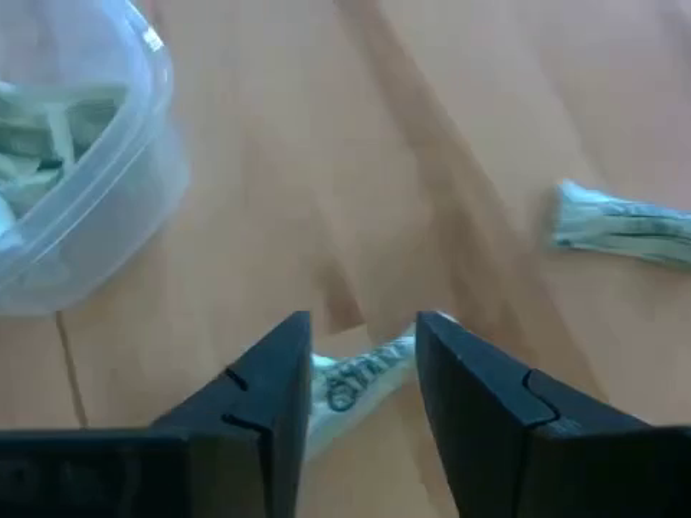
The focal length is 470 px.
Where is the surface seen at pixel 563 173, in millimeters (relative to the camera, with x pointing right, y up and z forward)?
(70, 28, 153)

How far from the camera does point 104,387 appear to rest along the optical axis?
134mm

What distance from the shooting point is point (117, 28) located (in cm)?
10.0

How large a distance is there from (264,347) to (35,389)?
0.311ft

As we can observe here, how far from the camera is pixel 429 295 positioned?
0.469 ft

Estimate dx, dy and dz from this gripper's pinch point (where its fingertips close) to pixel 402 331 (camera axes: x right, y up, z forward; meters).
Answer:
(0.010, -0.003, 0.031)

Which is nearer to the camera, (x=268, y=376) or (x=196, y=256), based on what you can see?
(x=268, y=376)

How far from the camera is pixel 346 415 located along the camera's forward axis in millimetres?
122

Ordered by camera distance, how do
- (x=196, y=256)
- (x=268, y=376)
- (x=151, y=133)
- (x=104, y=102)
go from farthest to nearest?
(x=196, y=256), (x=104, y=102), (x=151, y=133), (x=268, y=376)

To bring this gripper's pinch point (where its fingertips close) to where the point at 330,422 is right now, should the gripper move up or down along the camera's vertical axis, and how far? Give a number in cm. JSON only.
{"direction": "down", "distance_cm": 2.4}

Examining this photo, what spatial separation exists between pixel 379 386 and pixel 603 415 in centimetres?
6.6

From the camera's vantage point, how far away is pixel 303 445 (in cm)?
9.1

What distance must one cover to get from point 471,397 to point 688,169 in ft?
0.425

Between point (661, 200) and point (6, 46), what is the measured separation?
22.7 cm

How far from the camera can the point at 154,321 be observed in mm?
139

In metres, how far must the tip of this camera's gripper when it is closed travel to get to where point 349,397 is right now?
0.023

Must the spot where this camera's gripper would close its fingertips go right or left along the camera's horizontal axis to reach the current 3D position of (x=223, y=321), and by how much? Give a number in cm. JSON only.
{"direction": "left", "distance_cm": 4.3}

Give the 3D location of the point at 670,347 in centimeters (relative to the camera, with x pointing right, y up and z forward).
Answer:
(9.6, -2.6, 14.1)

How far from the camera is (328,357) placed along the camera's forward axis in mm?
137

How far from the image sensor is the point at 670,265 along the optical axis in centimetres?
14.5

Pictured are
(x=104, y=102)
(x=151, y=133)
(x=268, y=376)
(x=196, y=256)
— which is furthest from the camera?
(x=196, y=256)

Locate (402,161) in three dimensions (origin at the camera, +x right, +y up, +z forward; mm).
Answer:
(18, 31, 153)

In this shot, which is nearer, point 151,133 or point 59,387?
point 151,133

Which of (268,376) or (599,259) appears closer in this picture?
(268,376)

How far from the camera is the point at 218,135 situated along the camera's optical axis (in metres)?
0.153

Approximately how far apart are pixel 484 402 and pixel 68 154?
0.111 meters

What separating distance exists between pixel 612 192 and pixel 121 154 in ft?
0.471
